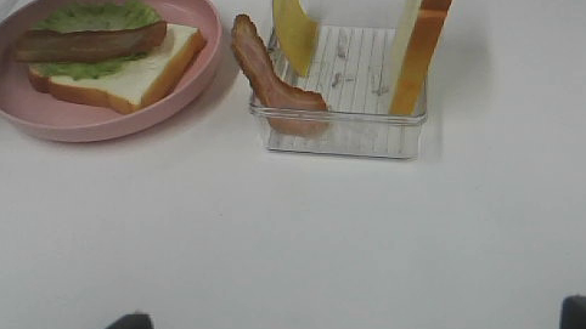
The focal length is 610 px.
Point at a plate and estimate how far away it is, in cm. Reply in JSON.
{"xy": [45, 117], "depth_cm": 50.9}
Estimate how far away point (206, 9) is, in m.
0.566
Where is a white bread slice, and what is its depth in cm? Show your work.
Position in the image: (145, 80)
Endpoints: (56, 96), (196, 53)
Apparent span = sqrt((196 - 56)**2 + (96 - 53)**2) = 146 px
Actual span ~ 12.3 cm
Depth = focal length * actual span / apparent span = 610 * 12.3 / 146 = 51.4 cm
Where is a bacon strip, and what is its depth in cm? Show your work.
Position in the image: (37, 44)
Endpoints: (15, 49), (163, 39)
Apparent span = sqrt((163 - 15)**2 + (49 - 39)**2) = 148 px
Actual span ~ 12.4 cm
Depth = focal length * actual span / apparent span = 610 * 12.4 / 148 = 51.1 cm
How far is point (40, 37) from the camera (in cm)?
53.0
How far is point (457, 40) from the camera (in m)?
0.578
